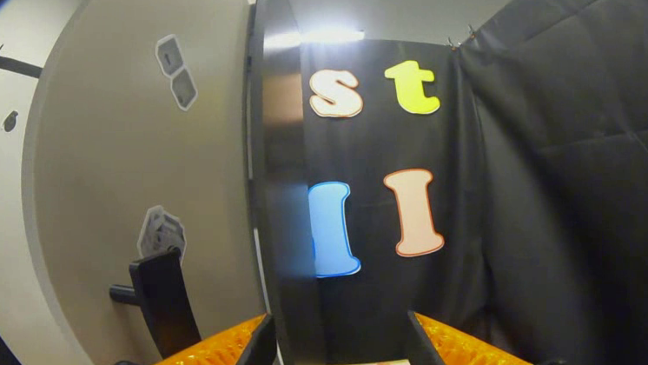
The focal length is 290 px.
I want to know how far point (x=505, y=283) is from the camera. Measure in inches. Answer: Roughly 28.0 in.
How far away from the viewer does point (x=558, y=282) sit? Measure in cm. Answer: I'd estimate 50.0 cm.
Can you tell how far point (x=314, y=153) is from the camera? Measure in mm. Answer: Around 904 mm.
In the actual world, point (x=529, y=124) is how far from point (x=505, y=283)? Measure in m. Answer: It's about 0.582 m.
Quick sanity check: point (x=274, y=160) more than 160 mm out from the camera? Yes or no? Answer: yes
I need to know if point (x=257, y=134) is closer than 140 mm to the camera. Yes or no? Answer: no
